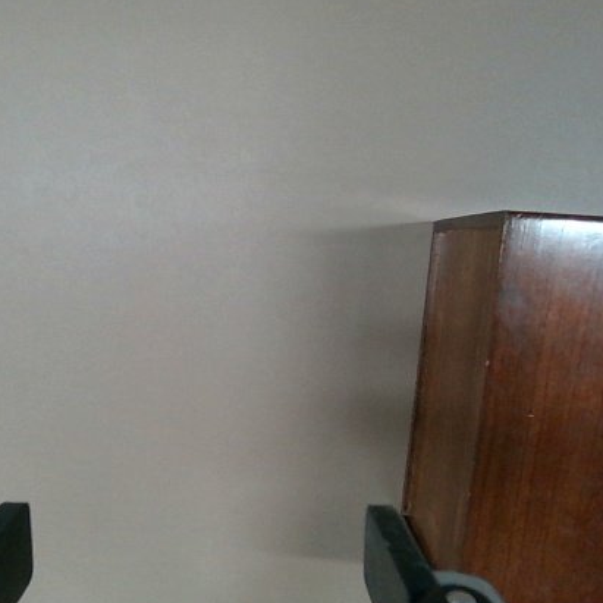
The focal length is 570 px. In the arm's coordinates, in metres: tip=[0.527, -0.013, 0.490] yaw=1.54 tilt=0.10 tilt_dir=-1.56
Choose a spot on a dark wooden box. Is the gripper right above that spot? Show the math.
Dark wooden box: at (553, 481)
Spot straight below the gripper: (269, 334)
Error right in the image ≈ 0.226 m
Error up in the image ≈ -0.092 m
Image right, in the arm's axes = (cos(yaw), sin(yaw)) = (cos(1.54), sin(1.54)) = (0.031, 1.000)
Image up, in the arm's axes = (-sin(yaw), cos(yaw)) = (-1.000, 0.031)
Move = error right * image right + error up * image up = 0.226 * (0.031, 1.000) + (-0.092) * (-1.000, 0.031) = (0.099, 0.223) m
Goal = tip + move = (0.527, -0.013) + (0.099, 0.223) = (0.626, 0.210) m
Length of the move = sqrt(0.099^2 + 0.223^2) = 0.244 m
Lined up (within 0.02 m)? 0.244 >= 0.02, so no
